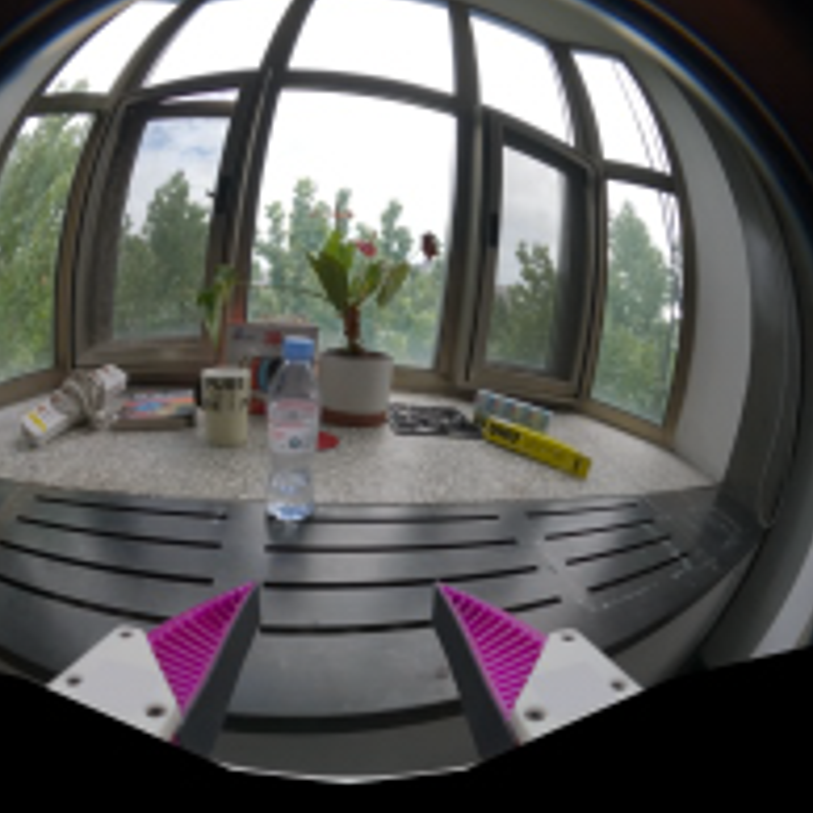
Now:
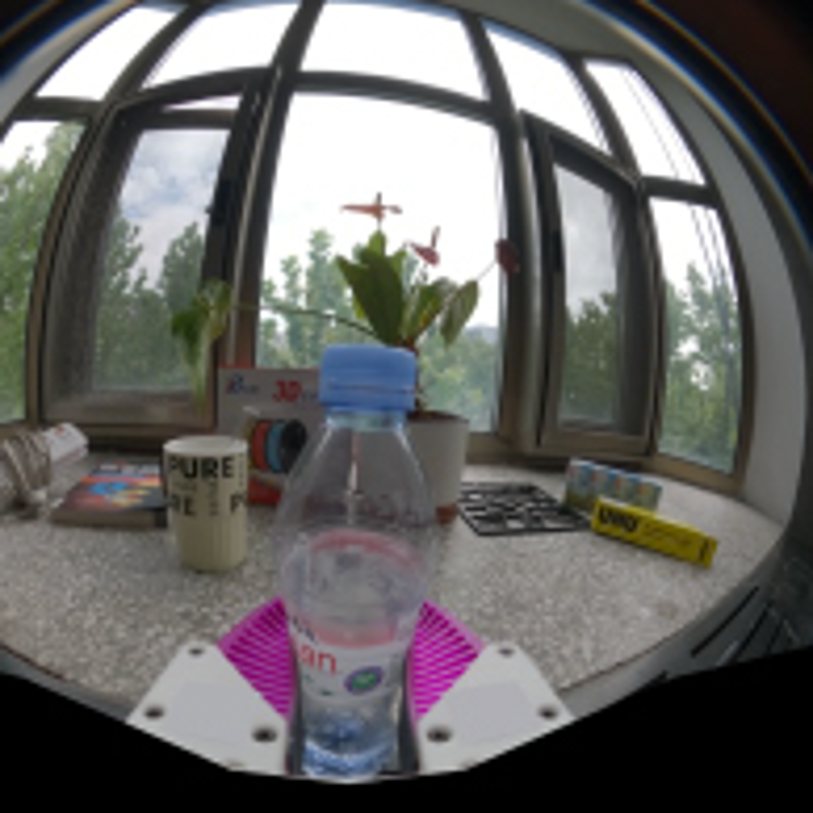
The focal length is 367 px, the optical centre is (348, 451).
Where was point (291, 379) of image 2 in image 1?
[274, 330]
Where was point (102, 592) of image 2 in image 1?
[163, 459]
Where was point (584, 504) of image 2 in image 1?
[488, 424]
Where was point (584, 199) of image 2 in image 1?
[538, 179]
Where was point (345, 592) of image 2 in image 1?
[289, 401]
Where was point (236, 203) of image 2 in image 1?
[233, 194]
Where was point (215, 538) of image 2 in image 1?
[231, 424]
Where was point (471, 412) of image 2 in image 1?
[415, 353]
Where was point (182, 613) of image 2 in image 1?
[214, 463]
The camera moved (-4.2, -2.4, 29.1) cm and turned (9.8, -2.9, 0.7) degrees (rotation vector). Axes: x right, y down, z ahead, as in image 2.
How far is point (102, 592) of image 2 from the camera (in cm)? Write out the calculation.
Same point in image 1: (163, 459)
Lens distortion: too large to triangulate
Depth by eye ≈ 27.7 cm
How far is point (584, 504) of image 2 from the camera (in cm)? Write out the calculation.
Same point in image 1: (488, 424)
Lens distortion: too large to triangulate
Depth by eye ≈ 58.2 cm
